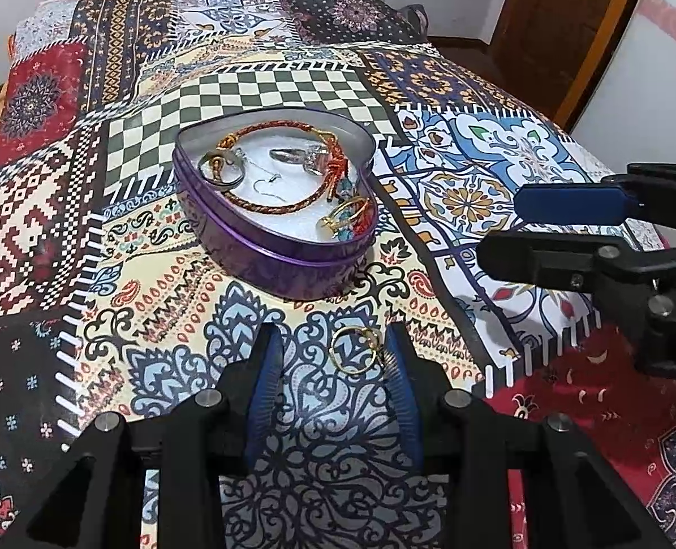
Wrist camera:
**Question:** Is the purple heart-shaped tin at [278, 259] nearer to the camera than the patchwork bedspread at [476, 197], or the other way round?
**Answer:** The purple heart-shaped tin

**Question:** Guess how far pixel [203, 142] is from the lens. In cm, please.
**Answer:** 14.6cm

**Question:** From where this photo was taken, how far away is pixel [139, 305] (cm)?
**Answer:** 13.4cm

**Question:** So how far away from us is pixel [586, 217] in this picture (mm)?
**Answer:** 123mm

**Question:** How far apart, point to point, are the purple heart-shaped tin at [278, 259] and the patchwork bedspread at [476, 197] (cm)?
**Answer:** 13.9cm

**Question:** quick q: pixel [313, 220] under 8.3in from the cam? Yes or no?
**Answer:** Yes

